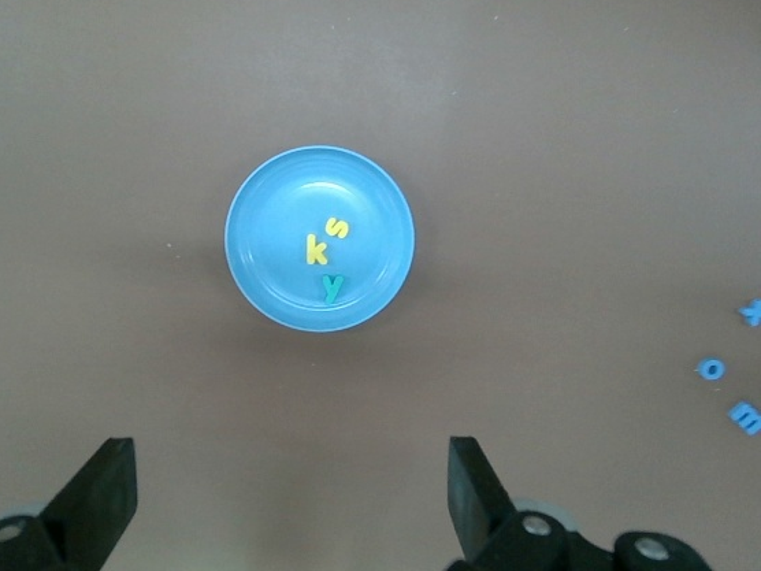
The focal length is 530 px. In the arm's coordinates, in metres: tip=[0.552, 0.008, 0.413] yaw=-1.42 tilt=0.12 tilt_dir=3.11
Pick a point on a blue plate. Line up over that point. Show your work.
Blue plate: at (318, 222)
Spot straight below the gripper: (325, 226)
Error right in the picture ≈ -0.007 m
Error up in the picture ≈ 0.004 m
Picture right, in the arm's axes = (cos(yaw), sin(yaw)) = (cos(-1.42), sin(-1.42)) = (0.150, -0.989)
Picture up, in the arm's axes = (-sin(yaw), cos(yaw)) = (0.989, 0.150)
Move = error right × picture right + error up × picture up = -0.007 × (0.150, -0.989) + 0.004 × (0.989, 0.150) = (0.003, 0.008) m
Goal = tip + move = (0.552, 0.008) + (0.003, 0.008) = (0.555, 0.016) m
Length of the move = √(0.003² + 0.008²) = 0.009 m
Lined up to begin with (within 0.02 m)? 0.009 < 0.02, so yes
